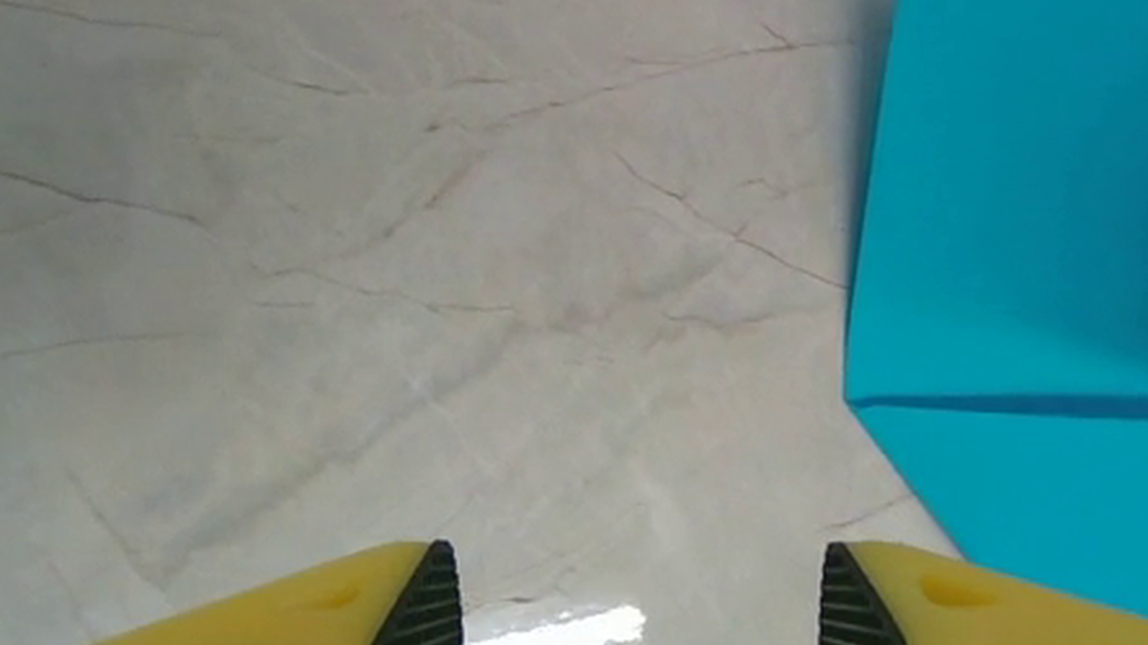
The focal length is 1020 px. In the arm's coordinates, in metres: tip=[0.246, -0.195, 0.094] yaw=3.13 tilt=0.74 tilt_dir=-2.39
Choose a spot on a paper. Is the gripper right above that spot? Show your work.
Paper: at (1071, 101)
Where the gripper would land: (362, 449)
Offset right in the picture ≈ 0.145 m
Offset up in the picture ≈ 0.062 m
Picture right, in the arm's axes = (cos(yaw), sin(yaw)) = (cos(3.13), sin(3.13)) = (-1.000, 0.012)
Picture up, in the arm's axes = (-sin(yaw), cos(yaw)) = (-0.012, -1.000)
Move = offset right × picture right + offset up × picture up = 0.145 × (-1.000, 0.012) + 0.062 × (-0.012, -1.000) = (-0.146, -0.060) m
Goal = tip + move = (0.246, -0.195) + (-0.146, -0.060) = (0.100, -0.255) m
Distance to move = √((-0.146)² + (-0.060)²) = 0.158 m
Lined up (within 0.02 m)? 0.158 ≥ 0.02, so no
